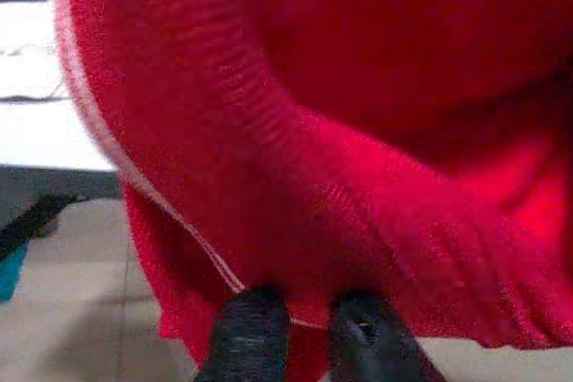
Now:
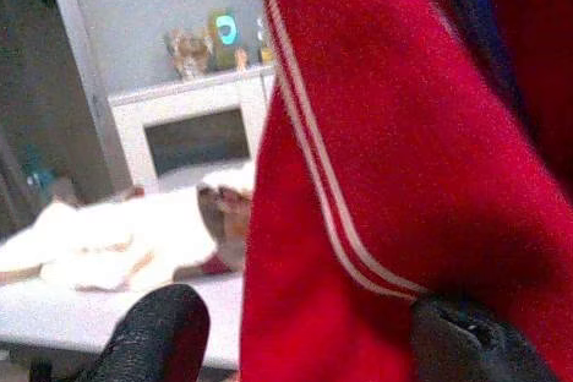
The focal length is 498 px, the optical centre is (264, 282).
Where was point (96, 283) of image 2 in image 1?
[21, 92]
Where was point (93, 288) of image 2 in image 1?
[18, 98]
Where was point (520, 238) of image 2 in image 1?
moved
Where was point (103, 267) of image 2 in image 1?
[29, 72]
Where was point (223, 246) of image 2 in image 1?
hidden
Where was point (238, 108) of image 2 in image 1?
out of view
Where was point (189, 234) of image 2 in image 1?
hidden
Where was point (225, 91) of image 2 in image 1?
out of view
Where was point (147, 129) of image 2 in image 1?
out of view
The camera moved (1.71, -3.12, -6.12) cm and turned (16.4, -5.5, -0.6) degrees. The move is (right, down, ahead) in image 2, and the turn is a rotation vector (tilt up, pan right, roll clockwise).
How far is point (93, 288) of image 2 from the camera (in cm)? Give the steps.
Same point in image 1: (18, 98)
Lens distortion: small
With the camera's turn undone = (18, 98) rotated by (-16.4, 5.5, 0.6) degrees = (89, 250)
Disparity in y = 250 − 288 = -38 px
Pixels from centre = 250 − 282 = -32 px
Depth = (focal length × move down − pixels from centre × move ahead) ÷ disparity = (498 × (-3.12) − (-32) × (-6.12)) ÷ (-38) = (-1553.76 − 195.84) ÷ (-38) = -1749.6 ÷ (-38) = 46.0 cm
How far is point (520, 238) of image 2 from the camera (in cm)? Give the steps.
Same point in image 1: it moved, so can't triangulate
Estimated depth ≈ 7.7 cm
